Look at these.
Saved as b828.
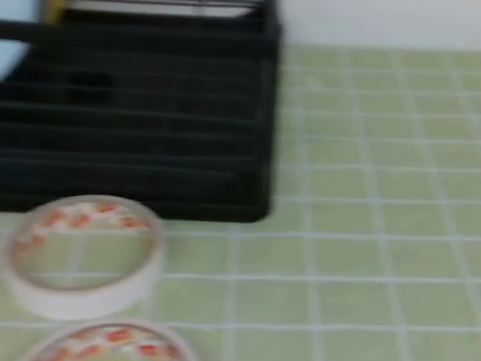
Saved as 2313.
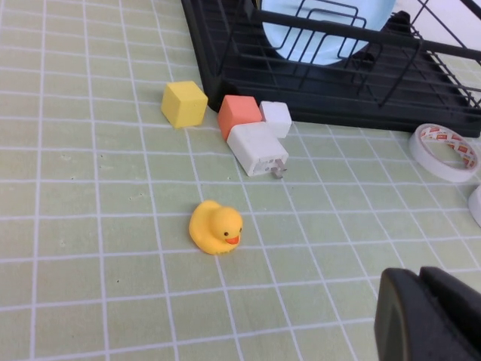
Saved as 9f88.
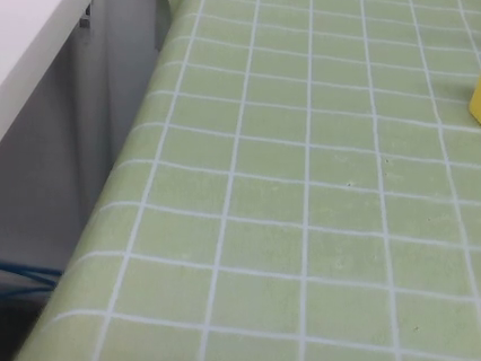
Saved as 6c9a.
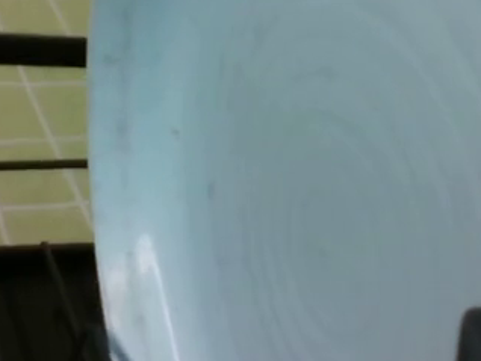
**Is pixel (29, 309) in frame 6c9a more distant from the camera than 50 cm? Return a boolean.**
False

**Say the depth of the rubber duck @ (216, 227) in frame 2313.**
Looks like 38 cm.

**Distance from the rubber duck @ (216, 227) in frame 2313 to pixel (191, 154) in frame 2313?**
roughly 12 cm

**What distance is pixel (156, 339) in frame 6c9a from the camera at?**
That's 23 cm.

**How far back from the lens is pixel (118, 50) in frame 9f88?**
Roughly 85 cm from the viewpoint.

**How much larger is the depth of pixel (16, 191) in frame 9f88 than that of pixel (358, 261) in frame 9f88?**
Depth difference is 59 cm.

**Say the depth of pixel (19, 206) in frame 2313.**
37 cm from the camera.

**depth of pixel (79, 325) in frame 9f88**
That's 33 cm.

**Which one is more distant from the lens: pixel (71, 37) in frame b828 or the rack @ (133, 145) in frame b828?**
The farther one is the rack @ (133, 145) in frame b828.

